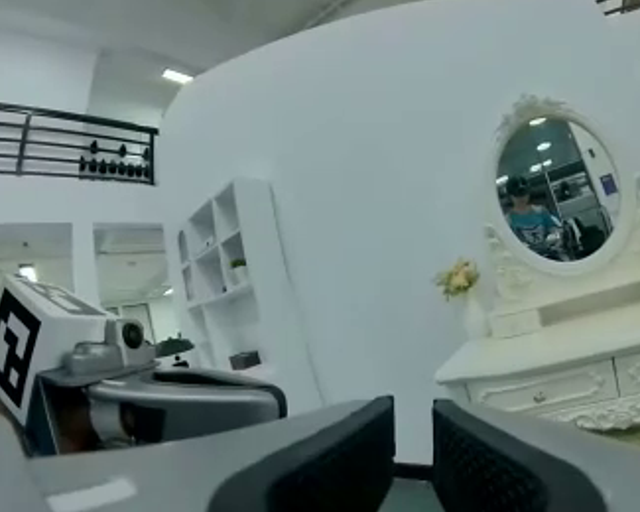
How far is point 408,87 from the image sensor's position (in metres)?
1.253

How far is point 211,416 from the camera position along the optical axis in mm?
136

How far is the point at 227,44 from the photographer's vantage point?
14.895 ft

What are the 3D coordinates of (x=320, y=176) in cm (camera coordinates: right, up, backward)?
(-1.0, 43.9, -165.6)

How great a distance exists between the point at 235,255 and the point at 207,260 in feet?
1.304

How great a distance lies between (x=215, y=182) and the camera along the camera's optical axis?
8.082 feet

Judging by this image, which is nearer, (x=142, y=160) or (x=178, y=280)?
(x=178, y=280)

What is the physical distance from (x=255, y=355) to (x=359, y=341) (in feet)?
2.880

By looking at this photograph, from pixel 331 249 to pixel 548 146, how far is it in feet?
3.728

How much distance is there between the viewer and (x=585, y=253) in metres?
0.763

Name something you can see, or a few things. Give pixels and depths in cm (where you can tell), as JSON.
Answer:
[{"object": "oval mirror", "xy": [554, 188]}, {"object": "table", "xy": [629, 351], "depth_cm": 42.2}]

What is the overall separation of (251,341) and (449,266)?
1.497 metres

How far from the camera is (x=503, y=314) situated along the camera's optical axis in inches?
34.16

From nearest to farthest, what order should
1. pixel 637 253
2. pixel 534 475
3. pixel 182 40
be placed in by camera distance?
pixel 534 475 < pixel 637 253 < pixel 182 40

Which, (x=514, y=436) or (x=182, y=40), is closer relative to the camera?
(x=514, y=436)

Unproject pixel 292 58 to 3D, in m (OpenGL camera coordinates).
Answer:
(-0.249, 1.316, -1.863)

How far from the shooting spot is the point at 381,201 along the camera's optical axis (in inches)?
54.16

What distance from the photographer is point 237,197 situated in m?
1.792
